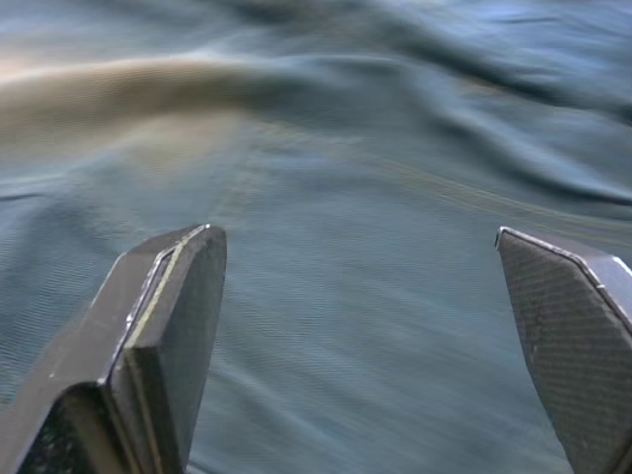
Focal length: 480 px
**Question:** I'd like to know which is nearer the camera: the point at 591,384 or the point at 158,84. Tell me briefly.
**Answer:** The point at 591,384.

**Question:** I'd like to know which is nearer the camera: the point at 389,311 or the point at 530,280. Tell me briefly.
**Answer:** The point at 530,280.

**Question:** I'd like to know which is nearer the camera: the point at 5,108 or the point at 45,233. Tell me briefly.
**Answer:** The point at 45,233.

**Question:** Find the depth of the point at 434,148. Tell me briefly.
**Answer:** It's roughly 21.4 centimetres from the lens.

